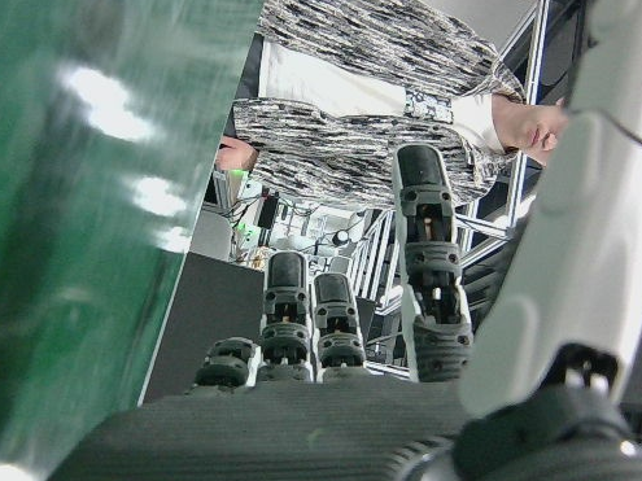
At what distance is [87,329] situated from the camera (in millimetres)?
137

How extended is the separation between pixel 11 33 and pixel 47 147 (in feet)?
0.072

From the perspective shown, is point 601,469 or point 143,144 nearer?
point 601,469

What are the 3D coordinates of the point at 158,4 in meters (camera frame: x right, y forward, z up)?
(-0.033, 0.119, 0.048)

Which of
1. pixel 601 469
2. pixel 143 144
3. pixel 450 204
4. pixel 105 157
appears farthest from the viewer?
pixel 450 204

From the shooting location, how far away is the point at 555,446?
0.080m

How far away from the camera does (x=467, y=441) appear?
0.088 meters

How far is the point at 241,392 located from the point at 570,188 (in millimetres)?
71

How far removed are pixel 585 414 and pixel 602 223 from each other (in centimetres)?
3.0

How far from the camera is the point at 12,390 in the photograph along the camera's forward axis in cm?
10.2

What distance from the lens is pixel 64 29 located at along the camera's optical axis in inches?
3.19

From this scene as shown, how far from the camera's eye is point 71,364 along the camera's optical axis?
133 millimetres

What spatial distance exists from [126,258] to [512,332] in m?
0.102

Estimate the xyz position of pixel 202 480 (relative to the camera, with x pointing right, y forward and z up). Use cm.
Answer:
(-1.6, 8.4, -3.3)

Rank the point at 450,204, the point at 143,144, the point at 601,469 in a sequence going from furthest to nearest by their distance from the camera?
the point at 450,204 > the point at 143,144 > the point at 601,469

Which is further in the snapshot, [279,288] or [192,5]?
[279,288]

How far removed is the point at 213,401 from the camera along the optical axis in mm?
109

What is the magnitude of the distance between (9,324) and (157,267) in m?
0.111

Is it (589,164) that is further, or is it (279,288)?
(279,288)

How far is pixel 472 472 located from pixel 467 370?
0.68 inches

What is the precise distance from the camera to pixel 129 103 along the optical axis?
0.119 m

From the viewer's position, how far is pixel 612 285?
0.312 ft

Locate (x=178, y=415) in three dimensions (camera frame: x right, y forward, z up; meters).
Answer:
(-0.024, 0.101, -0.029)
